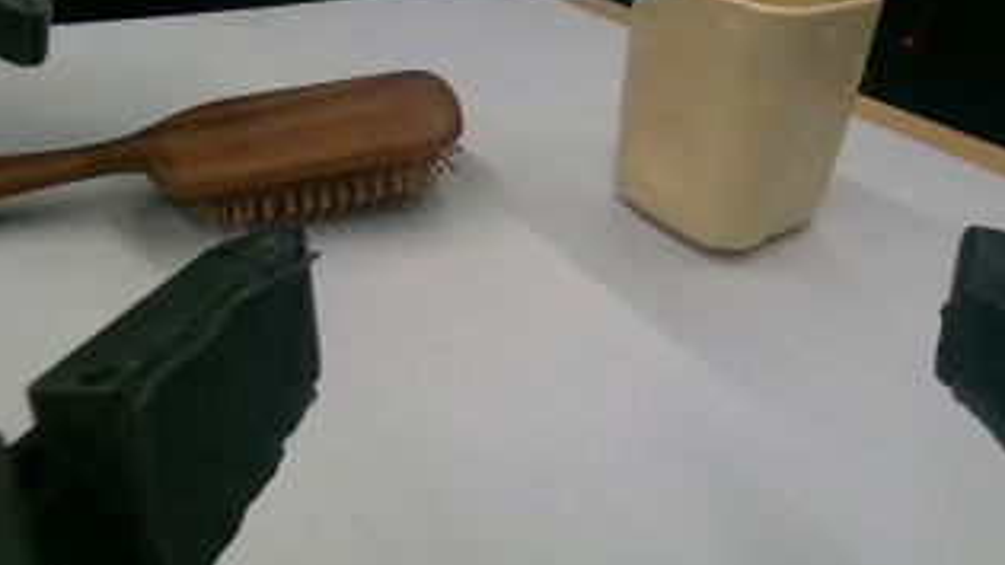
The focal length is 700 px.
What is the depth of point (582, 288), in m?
0.280
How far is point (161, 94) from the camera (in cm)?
40.6
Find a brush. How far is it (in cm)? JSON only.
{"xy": [301, 151], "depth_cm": 27.8}
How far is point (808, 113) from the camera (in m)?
0.276
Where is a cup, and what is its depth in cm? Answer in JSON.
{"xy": [754, 27], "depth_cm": 24.8}
